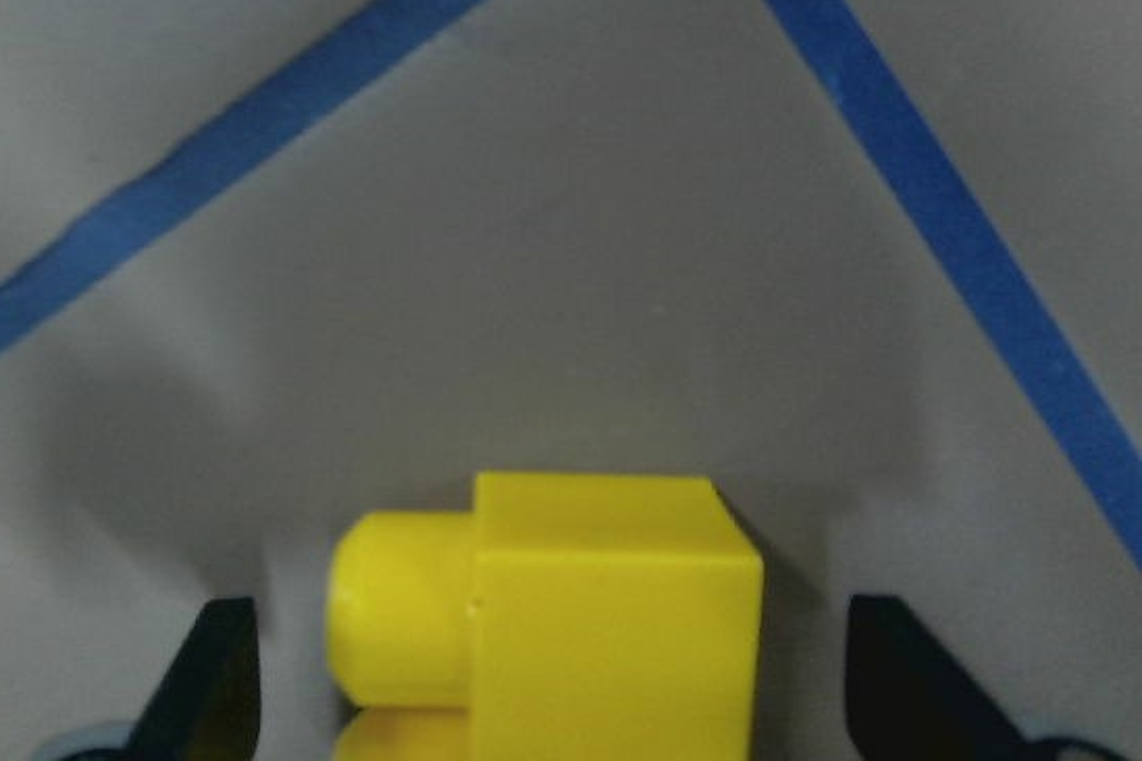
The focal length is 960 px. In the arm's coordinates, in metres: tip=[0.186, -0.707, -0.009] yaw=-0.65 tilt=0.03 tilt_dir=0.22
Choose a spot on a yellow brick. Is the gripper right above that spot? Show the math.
Yellow brick: pixel (568, 614)
Spot straight below the gripper: (556, 611)
Gap right in the picture ≈ -0.001 m
Gap up in the picture ≈ 0.014 m
Picture right, in the arm's axes = (cos(yaw), sin(yaw)) = (cos(-0.65), sin(-0.65)) = (0.796, -0.605)
Picture up, in the arm's axes = (-sin(yaw), cos(yaw)) = (0.605, 0.796)
Move = gap right × picture right + gap up × picture up = -0.001 × (0.796, -0.605) + 0.014 × (0.605, 0.796) = (0.008, 0.012) m
Target = tip + move = (0.186, -0.707) + (0.008, 0.012) = (0.194, -0.695) m
Length of the move = √(0.008² + 0.012²) = 0.014 m
Lined up (within 0.02 m)? 0.014 < 0.02, so yes
